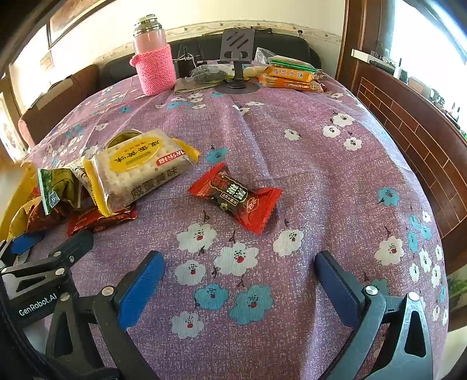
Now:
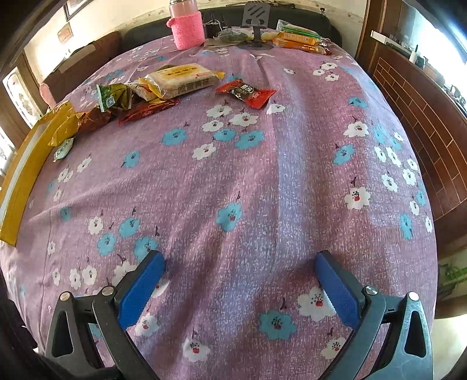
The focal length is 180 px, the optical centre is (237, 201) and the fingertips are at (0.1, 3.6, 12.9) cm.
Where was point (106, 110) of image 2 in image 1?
[51, 210]
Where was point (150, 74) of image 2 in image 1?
[98, 154]
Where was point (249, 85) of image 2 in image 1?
[239, 183]
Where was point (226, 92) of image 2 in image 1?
[205, 198]
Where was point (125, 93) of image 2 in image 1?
[70, 184]
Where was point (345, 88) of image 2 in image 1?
[372, 164]
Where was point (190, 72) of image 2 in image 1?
[149, 153]
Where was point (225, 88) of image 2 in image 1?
[202, 189]
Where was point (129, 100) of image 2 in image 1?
[78, 194]
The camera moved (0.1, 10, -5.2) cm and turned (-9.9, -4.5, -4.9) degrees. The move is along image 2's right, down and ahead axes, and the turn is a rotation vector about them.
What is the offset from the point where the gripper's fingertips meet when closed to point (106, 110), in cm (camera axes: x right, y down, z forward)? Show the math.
Match in image 1: (51, 210)
Lens distortion: too large to triangulate
Depth by eye ≈ 17.1 cm
Right of the camera ≈ -17.8 cm
Down from the camera ≈ -12.3 cm
Offset = (right, down, depth) - fingertips = (-17.8, -12.3, 17.1) - (0.1, 3.6, 12.9) = (-17.9, -15.9, 4.2) cm
Is that point where the fingertips would close? no
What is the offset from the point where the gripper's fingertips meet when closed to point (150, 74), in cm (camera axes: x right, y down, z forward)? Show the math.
Match in image 1: (98, 154)
Lens distortion: too large to triangulate
Depth by eye ≈ 18.2 cm
Right of the camera ≈ -12.1 cm
Down from the camera ≈ -17.6 cm
Offset = (right, down, depth) - fingertips = (-12.1, -17.6, 18.2) - (0.1, 3.6, 12.9) = (-12.2, -21.2, 5.3) cm
Is that point where the fingertips would close? no
